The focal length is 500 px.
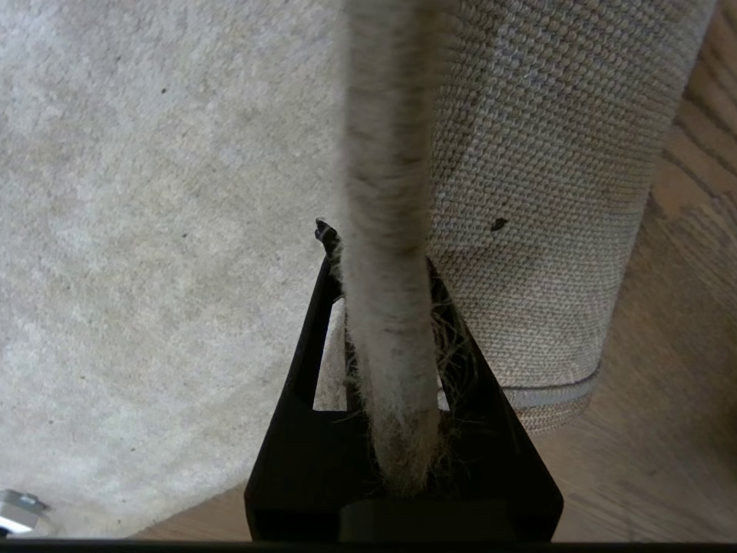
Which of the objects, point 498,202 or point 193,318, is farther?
point 193,318

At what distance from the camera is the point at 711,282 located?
14.04 inches

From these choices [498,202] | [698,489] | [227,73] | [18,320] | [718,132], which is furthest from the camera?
[698,489]

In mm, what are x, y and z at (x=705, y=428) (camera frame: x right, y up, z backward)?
(315, -143, -490)

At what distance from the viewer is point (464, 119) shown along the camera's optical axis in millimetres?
133

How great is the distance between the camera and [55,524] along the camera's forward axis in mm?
644

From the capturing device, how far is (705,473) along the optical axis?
1.808ft

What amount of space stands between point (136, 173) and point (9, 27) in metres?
0.085

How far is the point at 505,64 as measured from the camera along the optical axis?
0.417ft

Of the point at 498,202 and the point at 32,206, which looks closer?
the point at 498,202

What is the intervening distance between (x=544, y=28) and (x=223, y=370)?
0.349 metres

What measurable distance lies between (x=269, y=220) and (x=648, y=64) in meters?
0.207

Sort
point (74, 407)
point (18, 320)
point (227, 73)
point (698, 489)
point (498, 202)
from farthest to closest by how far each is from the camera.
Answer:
1. point (698, 489)
2. point (74, 407)
3. point (18, 320)
4. point (227, 73)
5. point (498, 202)

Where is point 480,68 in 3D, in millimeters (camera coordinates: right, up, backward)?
(27, 51, -127)

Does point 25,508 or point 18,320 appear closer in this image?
point 18,320

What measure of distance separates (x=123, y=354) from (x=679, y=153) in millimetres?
398

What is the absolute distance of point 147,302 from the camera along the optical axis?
1.125 feet

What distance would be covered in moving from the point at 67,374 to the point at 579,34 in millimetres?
435

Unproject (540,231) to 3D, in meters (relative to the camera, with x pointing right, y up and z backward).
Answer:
(0.053, 0.014, -0.159)

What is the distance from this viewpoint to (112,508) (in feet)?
2.013

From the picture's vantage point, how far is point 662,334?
39.4 centimetres

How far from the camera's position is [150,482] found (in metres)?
0.557

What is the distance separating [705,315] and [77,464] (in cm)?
60.7
